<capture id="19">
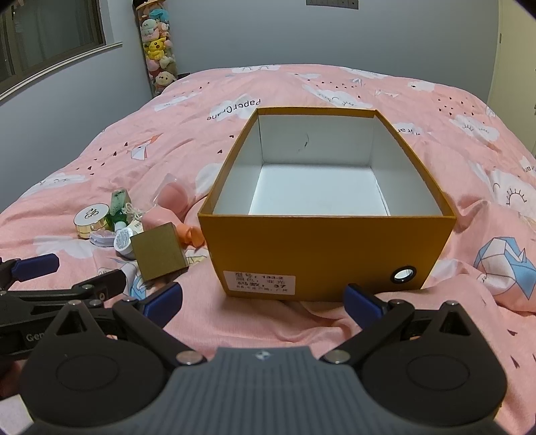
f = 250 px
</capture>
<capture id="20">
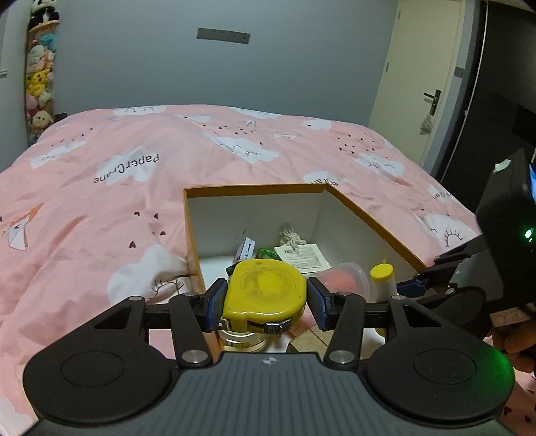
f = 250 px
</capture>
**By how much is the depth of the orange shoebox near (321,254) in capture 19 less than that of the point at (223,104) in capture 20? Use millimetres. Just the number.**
1687

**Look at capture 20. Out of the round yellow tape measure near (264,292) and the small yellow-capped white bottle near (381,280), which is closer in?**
round yellow tape measure

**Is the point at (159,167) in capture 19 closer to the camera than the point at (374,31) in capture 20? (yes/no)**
yes

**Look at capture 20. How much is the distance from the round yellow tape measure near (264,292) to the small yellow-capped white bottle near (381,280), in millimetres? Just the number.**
124

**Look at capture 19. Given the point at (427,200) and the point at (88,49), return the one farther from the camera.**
point at (88,49)

